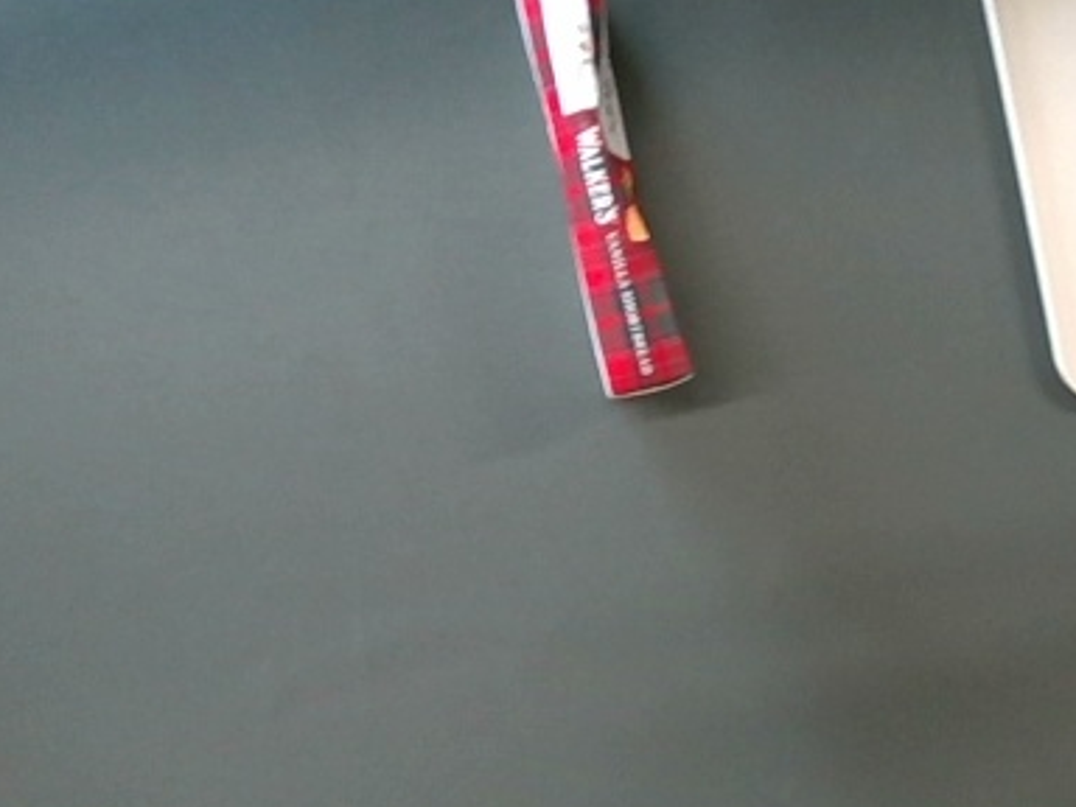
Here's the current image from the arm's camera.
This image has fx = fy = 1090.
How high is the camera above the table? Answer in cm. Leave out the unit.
62.0
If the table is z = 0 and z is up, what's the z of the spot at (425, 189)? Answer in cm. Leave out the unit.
0.0
